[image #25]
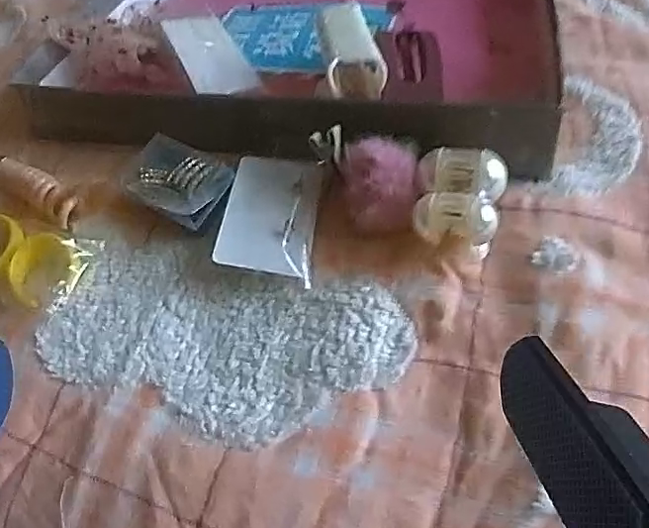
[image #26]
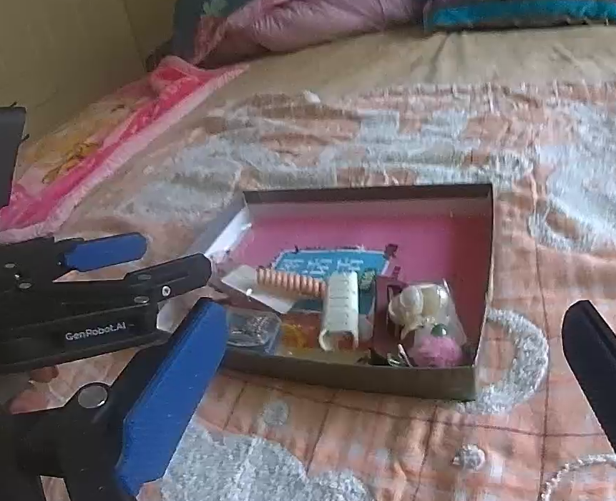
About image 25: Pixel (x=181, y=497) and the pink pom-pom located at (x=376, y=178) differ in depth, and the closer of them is pixel (x=181, y=497).
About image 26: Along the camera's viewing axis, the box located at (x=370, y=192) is 0.471 m out.
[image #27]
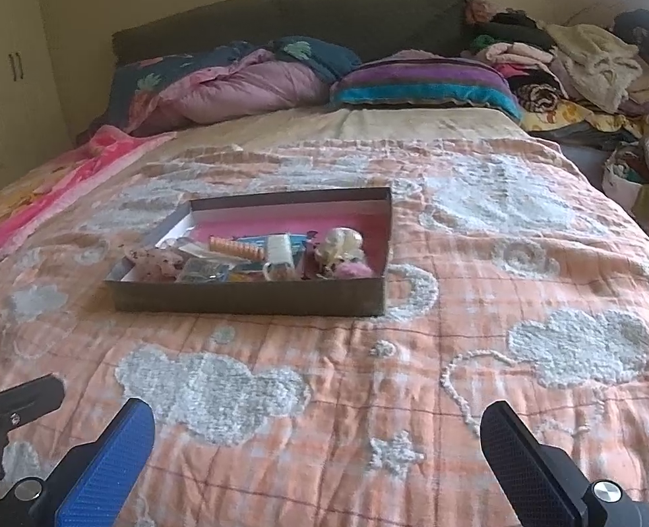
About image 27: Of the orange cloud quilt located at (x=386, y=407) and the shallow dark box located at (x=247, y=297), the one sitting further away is the shallow dark box.
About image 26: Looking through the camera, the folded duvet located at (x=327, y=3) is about 1.254 m away.
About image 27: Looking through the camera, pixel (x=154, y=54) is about 2.093 m away.
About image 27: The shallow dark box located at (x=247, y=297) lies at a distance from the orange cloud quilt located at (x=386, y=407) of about 0.167 m.
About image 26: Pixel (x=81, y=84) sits 2.428 m from the camera.
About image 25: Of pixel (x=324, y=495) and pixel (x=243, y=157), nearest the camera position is pixel (x=324, y=495).
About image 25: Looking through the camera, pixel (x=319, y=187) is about 0.270 m away.
